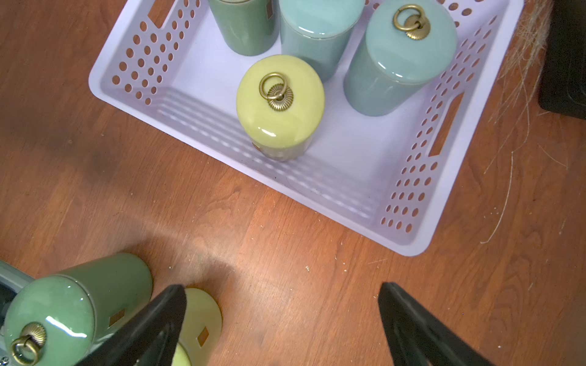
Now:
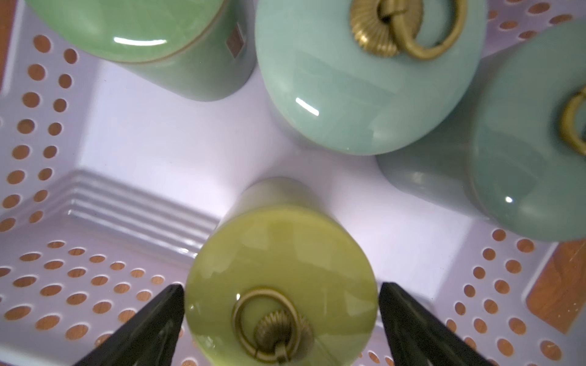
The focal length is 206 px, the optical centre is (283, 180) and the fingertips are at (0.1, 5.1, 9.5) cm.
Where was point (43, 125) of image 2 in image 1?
[167, 51]
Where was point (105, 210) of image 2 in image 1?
[179, 111]
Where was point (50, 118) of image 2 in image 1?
[170, 50]
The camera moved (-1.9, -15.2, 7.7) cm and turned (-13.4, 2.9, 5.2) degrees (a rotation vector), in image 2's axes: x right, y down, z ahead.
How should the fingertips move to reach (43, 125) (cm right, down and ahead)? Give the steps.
Same point in image 1: (167, 51)
Lens distortion: small, but non-square pixels can throw off triangulation
Depth ≈ 12.5 cm
Right of the camera ≈ -14.7 cm
Down from the camera ≈ -3.1 cm
Offset = (right, down, depth) - fingertips = (-14.7, -3.1, 12.5) - (0.1, 5.1, 9.5) = (-14.8, -8.2, 3.0) cm
Between the fingers? no
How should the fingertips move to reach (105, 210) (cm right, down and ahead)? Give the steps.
Same point in image 1: (179, 111)
Lens distortion: small, but non-square pixels can throw off triangulation
Depth ≈ 16.1 cm
Right of the camera = (x - centre x) · depth / focal length = (105 - 283) · 16.1 / 206 = -13.9 cm
Down from the camera = (y - centre y) · depth / focal length = (210 - 180) · 16.1 / 206 = 2.3 cm
Offset = (right, down, depth) - fingertips = (-13.9, 2.3, 16.1) - (0.1, 5.1, 9.5) = (-14.0, -2.8, 6.6) cm
Between the fingers? no
